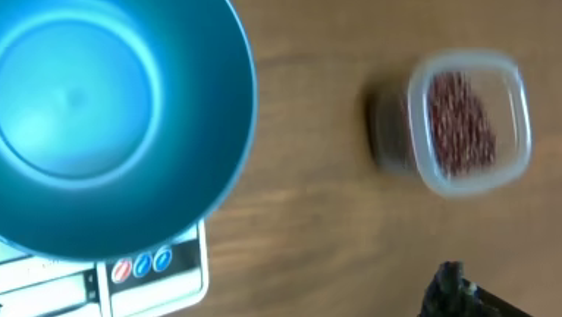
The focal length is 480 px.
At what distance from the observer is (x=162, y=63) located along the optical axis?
0.288m

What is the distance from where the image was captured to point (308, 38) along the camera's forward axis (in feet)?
1.399

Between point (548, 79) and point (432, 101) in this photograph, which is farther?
point (548, 79)

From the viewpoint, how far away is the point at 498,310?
8.2 cm

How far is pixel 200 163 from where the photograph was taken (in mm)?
271

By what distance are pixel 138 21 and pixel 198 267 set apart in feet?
0.565

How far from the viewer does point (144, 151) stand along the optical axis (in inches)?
11.20

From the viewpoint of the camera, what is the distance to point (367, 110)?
18.44 inches

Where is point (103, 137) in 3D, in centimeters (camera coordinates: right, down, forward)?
(-10.6, -1.2, 27.3)

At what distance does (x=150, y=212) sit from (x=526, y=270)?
1.724 ft

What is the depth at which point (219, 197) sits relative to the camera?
9.81 inches

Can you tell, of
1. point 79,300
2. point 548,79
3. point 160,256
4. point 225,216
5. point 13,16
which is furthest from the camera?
point 548,79

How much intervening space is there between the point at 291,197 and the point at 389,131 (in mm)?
108

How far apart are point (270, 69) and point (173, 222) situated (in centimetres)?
19.5

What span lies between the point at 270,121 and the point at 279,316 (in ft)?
0.520

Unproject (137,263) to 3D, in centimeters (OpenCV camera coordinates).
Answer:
(-9.4, 6.8, 30.5)

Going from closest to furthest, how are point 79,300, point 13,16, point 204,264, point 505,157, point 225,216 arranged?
point 13,16 < point 79,300 < point 204,264 < point 225,216 < point 505,157

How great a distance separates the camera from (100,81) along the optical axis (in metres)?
0.271

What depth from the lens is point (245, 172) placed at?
38.1 centimetres

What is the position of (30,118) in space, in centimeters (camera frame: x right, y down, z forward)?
(-13.9, -2.2, 24.6)

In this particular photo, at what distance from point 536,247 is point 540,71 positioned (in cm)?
22.8

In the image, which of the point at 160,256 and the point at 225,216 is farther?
the point at 225,216

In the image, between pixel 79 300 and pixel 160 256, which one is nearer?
pixel 79 300
